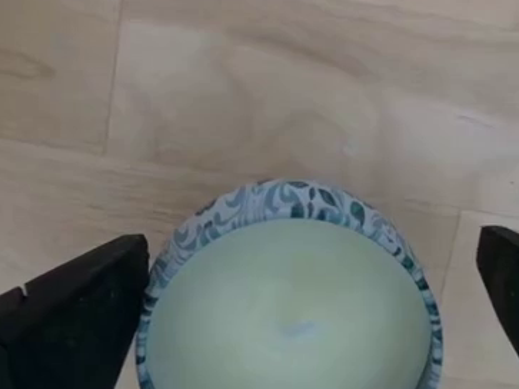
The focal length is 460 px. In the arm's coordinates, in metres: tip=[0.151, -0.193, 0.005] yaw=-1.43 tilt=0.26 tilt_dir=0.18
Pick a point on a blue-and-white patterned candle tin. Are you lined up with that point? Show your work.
Blue-and-white patterned candle tin: at (288, 316)
Spot straight below the gripper: (315, 246)
Offset right in the image ≈ -0.007 m
Offset up in the image ≈ -0.012 m
Image right, in the arm's axes = (cos(yaw), sin(yaw)) = (cos(-1.43), sin(-1.43)) = (0.140, -0.990)
Image up, in the arm's axes = (-sin(yaw), cos(yaw)) = (0.990, 0.140)
Move = offset right * image right + offset up * image up = -0.007 * (0.140, -0.990) + (-0.012) * (0.990, 0.140) = (-0.013, 0.005) m
New position = tip + move = (0.151, -0.193) + (-0.013, 0.005) = (0.138, -0.188) m
Distance to move = sqrt((-0.013)^2 + 0.005^2) = 0.014 m
Lined up (within 0.02 m)? 0.014 < 0.02, so yes
